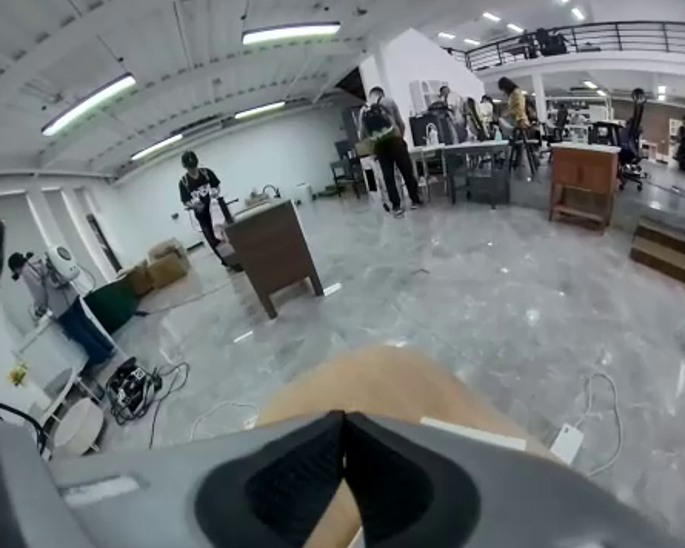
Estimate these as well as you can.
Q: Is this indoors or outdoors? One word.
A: Indoors
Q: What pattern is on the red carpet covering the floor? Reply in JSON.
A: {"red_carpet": false, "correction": "The floor is shiny grey with a marbled look, not red carpet."}
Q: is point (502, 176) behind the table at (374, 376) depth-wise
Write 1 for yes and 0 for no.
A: 1
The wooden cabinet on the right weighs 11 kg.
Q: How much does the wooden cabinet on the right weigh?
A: The wooden cabinet on the right weighs 11 kg.
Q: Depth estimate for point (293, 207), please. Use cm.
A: 151 centimetres
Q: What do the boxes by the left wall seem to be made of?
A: Brown cardboard
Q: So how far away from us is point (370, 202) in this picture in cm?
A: 415 centimetres
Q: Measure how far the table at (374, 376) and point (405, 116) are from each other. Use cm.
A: 468 centimetres
